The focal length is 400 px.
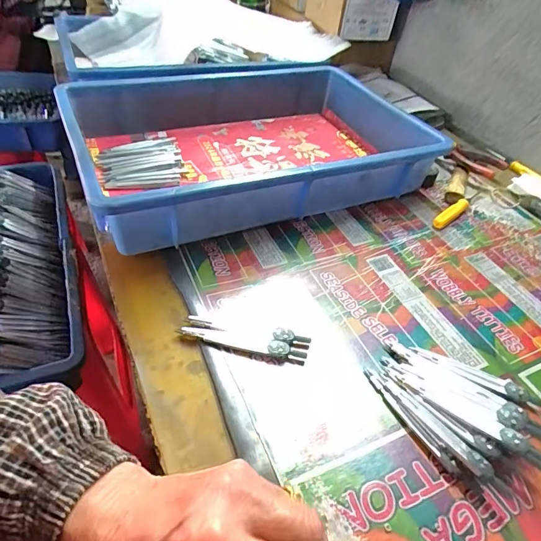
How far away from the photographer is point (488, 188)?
572 mm

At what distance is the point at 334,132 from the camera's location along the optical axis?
64.8 centimetres

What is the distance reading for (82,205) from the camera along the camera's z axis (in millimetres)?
1463

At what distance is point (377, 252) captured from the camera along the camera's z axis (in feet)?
1.481

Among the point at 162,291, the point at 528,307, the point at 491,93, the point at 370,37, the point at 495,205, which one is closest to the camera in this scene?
the point at 162,291

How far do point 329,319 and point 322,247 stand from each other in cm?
10.2

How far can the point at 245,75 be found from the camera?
0.598m

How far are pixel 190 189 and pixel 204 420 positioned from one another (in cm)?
20.0

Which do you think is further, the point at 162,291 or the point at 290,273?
the point at 290,273

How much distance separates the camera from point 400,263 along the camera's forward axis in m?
0.443

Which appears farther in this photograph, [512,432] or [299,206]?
[299,206]

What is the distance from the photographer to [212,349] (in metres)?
0.336

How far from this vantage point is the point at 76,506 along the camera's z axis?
202 mm

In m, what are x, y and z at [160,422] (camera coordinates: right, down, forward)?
(-0.080, 0.110, 0.286)

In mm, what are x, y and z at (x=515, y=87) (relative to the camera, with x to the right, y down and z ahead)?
(372, -278, 601)

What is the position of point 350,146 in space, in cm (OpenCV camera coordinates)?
(12.6, -19.6, 62.2)

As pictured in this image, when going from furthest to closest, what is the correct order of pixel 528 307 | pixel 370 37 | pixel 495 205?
1. pixel 370 37
2. pixel 495 205
3. pixel 528 307

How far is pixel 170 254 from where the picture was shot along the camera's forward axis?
40.9 cm

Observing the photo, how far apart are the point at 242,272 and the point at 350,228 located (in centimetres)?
15.1

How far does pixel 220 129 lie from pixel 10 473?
0.524m

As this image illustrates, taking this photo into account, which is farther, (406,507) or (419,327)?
(419,327)

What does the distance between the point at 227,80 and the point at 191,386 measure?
46.6 cm

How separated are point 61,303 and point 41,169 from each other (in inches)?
11.43
